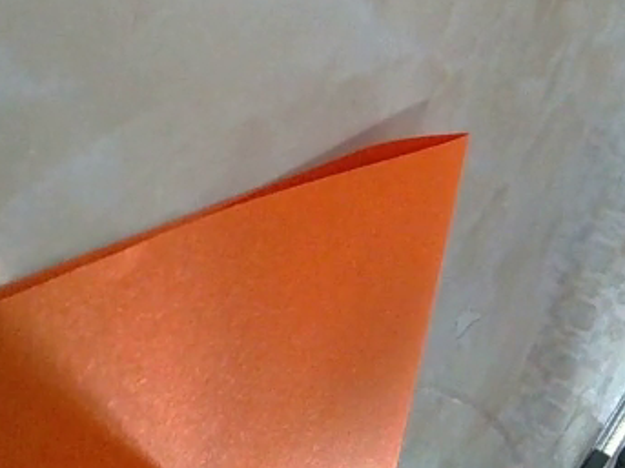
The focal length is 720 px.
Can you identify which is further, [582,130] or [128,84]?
[582,130]

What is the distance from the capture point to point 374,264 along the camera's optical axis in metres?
0.109

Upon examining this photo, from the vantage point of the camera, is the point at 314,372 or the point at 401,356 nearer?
the point at 314,372

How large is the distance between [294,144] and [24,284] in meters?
0.038

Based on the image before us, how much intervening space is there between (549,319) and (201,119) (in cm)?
18.8

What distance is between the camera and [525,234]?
179mm

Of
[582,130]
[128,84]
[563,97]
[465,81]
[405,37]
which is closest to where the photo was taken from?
[128,84]

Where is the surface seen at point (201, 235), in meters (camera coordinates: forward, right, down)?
(0.074, -0.012, 0.000)

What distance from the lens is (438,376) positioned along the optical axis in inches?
6.36

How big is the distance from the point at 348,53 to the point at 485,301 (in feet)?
0.318

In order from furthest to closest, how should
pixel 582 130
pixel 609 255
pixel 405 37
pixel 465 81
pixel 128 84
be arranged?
pixel 609 255 > pixel 582 130 > pixel 465 81 > pixel 405 37 > pixel 128 84

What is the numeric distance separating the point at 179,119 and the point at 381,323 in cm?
6.0

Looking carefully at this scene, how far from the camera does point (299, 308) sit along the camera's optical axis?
0.095 meters

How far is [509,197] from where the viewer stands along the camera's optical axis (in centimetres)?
15.9

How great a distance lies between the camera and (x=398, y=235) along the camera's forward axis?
11.2 cm

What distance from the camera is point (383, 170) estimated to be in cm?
10.1

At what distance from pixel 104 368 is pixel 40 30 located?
0.109 ft

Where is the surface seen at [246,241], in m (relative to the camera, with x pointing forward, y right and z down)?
(0.081, -0.008, 0.001)

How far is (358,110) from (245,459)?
49 millimetres

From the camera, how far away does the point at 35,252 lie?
5.8 centimetres

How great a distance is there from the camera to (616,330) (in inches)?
14.49

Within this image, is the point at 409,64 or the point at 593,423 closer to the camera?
the point at 409,64

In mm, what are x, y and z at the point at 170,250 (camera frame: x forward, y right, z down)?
(71, -14, 2)
